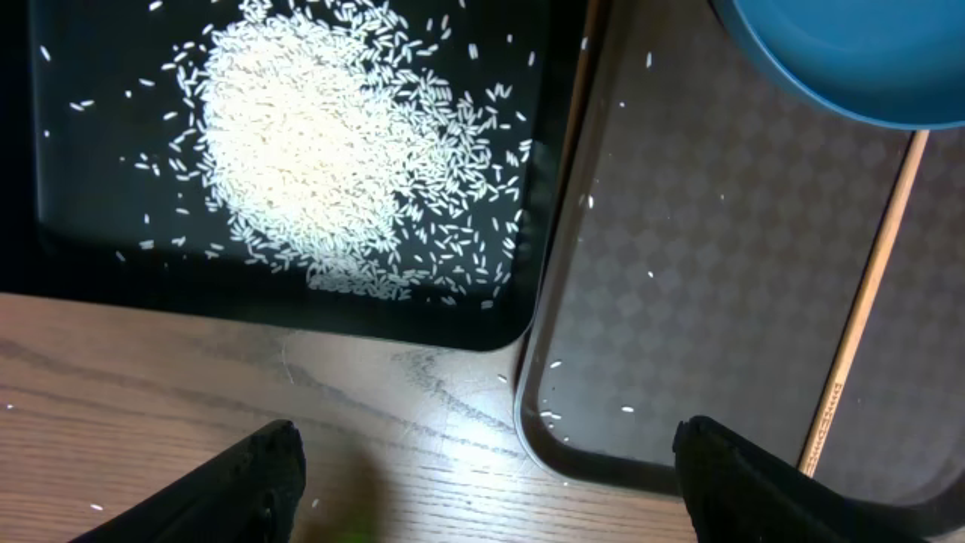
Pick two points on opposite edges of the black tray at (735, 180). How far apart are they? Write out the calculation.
Actual span ≈ 17.3 cm
Opposite edges: (560, 220), (853, 295)
Apparent span = sqrt((853 - 560)^2 + (295 - 220)^2) = 302 px
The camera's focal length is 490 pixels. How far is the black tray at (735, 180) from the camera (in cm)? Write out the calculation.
Depth = focal length * actual span / apparent span = 490 * 17.3 / 302 = 28.1 cm
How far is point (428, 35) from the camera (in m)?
0.238
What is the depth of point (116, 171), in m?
0.247
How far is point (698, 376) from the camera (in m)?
0.281
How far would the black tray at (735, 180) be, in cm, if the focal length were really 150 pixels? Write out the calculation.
Depth = focal length * actual span / apparent span = 150 * 17.3 / 302 = 8.6 cm
